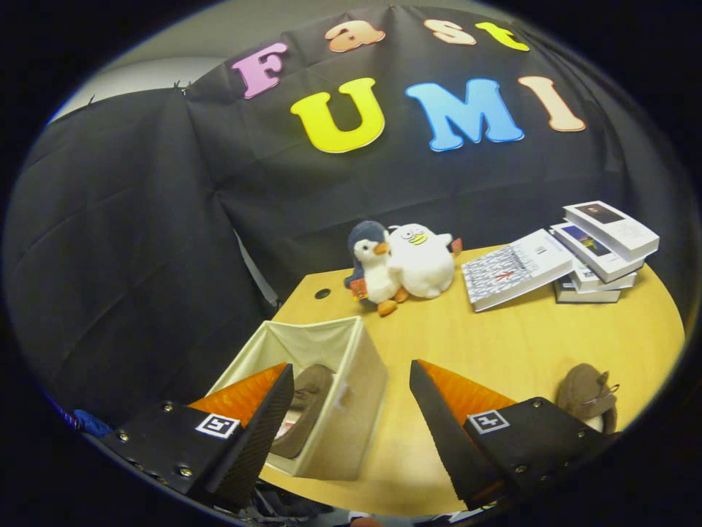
What is the true 3D distance from the wooden desk at (519, 344) to the open booklet at (514, 269) (mm)? No need to be exact.
188 millimeters.

I'd like to know which is nearer the camera: the penguin at (371, 266) or the point at (292, 160).
The penguin at (371, 266).

distance camera the white bird at (423, 260)
Report lengths in mm. No need to be exact.
520 millimeters.

How far away does the storage box at (352, 395) sit from the point where this was shot (mm)? No need to be exact.
249 millimeters.

The open booklet at (514, 269) — depth (mm)? No need to be exact.
433 millimeters.

What is the Euclidean distance between the storage box at (352, 395) and the point at (375, 124) (mm)? No need to be exact.
830 millimeters.

How far is the wooden desk at (519, 344) from me, looking through this camera (mm)? No need to be exact.
333 millimeters.

Am I right that the point at (518, 334) is closer to the camera than the point at (375, 124), or not? Write 1 for yes and 0 for no.
1

